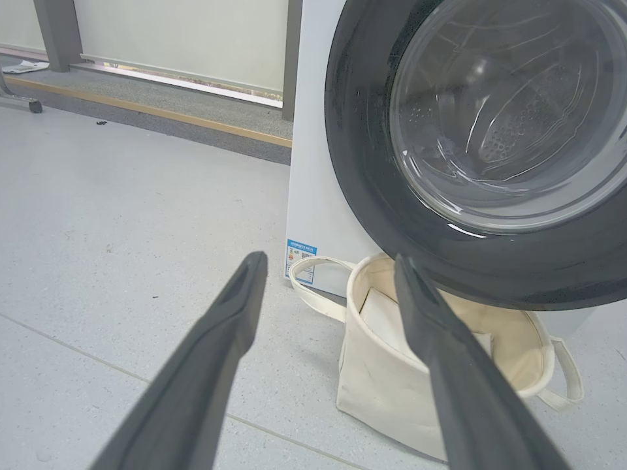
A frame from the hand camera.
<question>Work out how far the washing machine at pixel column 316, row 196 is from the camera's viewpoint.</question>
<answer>60.6 cm</answer>
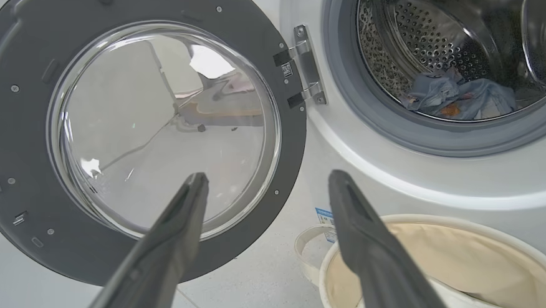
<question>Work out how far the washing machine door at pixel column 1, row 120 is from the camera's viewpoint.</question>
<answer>31.8 cm</answer>
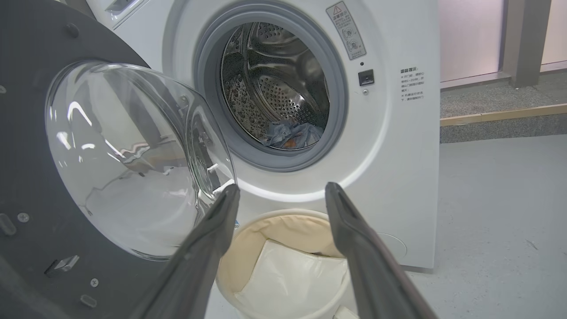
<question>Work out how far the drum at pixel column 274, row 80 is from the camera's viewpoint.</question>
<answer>78.4 cm</answer>
